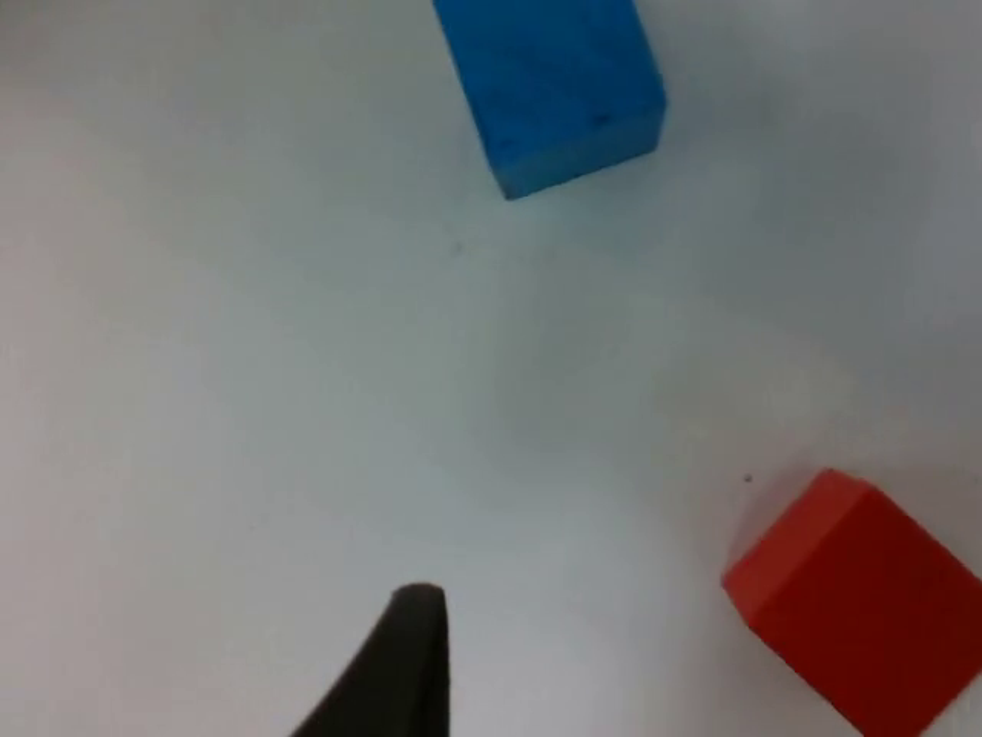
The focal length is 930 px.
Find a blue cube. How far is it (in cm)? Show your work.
Position in the image: (553, 85)
Opposite edges: (468, 102), (648, 40)
Size in pixels = √((648 − 468)² + (102 − 40)²) = 190 px
True size ≈ 4.9 cm
Distance = focal length × true size / size in pixels = 930 × 4.9 / 190 = 24.0 cm
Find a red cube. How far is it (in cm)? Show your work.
Position in the image: (860, 607)
Opposite edges: (775, 518), (958, 693)
Size in pixels = √((958 − 775)² + (693 − 518)²) = 253 px
True size ≈ 6.5 cm
Distance = focal length × true size / size in pixels = 930 × 6.5 / 253 = 23.9 cm
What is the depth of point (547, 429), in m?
0.289
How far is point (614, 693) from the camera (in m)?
0.285
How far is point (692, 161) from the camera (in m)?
0.287
